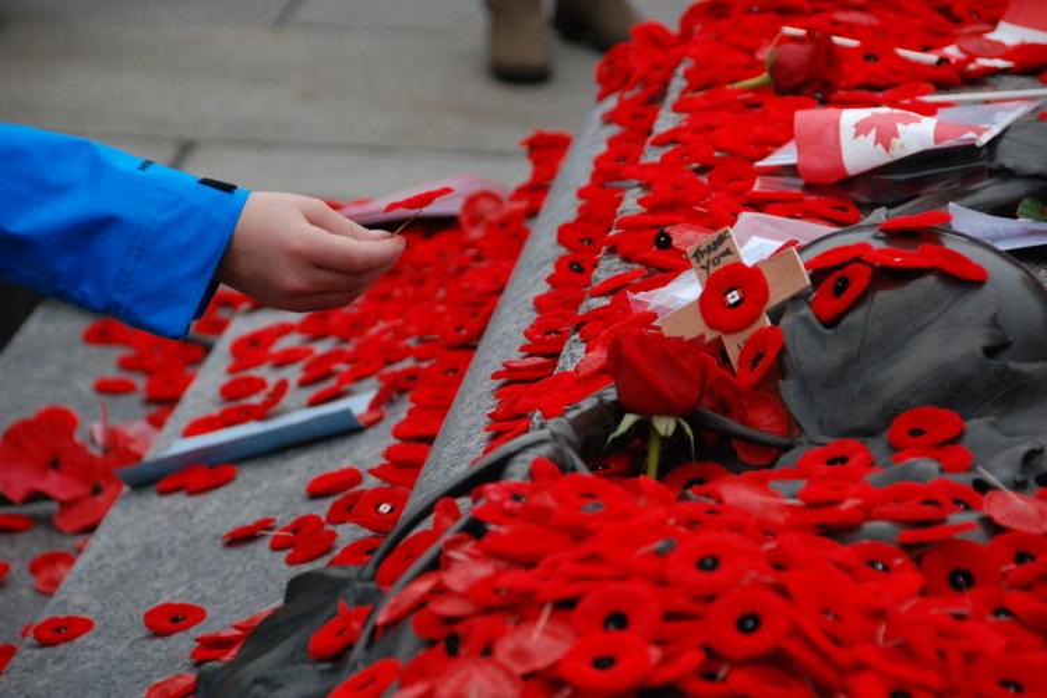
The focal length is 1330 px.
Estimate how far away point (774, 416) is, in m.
0.761
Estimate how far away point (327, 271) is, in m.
0.841
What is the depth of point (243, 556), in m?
1.017
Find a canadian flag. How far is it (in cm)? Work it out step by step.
Pixel: (866, 140)
Edges: (796, 148), (987, 129)
Apparent span = √((987 − 796)² + (148 − 129)²) = 192 px
Real span ≈ 14.0 cm
Distance = focal length × real span ÷ apparent span = 1330 × 14.0 ÷ 192 = 97.0 cm
